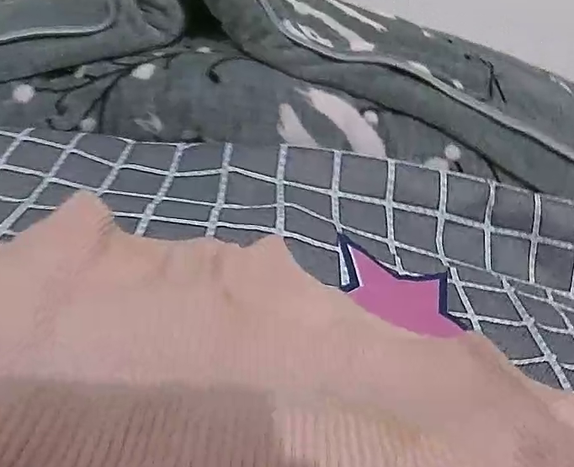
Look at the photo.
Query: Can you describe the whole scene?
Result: Pale pink ribbed fabric with an uneven top edge fills the foreground, and a bright pink pointed shape with a dark blue outline peeks out from behind it. Behind that is a dark grey sheet with a white grid pattern. At the back is a folded grey blanket with branch-like designs and pale spots, with a light wall at the upper right.
Query: Quick one: depth of the pink ribbed sweater at (138, 407)?
Result: 14.6 cm or so.
Query: Length of the straight line joining the spot at pixel (137, 356) and the pink ribbed sweater at (138, 407)?
Result: Just about 2.9 cm.
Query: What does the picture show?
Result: Pale pink ribbed fabric lies in front of a grey checked sheet and a grey patterned blanket, with a bright pink pointed shape partly hidden behind the ribbed fabric.
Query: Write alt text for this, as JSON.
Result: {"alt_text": "Pale pink ribbed fabric in front of a grey checked sheet and a folded grey patterned blanket, with a bright pink pointed shape peeking out."}
Query: What's the range from the camera to the spot at pixel (470, 239)?
Result: It's 40.0 cm away.
Query: How far into the scene is the spot at pixel (148, 153), counting from the camera?
Result: I'd estimate 41.6 cm.
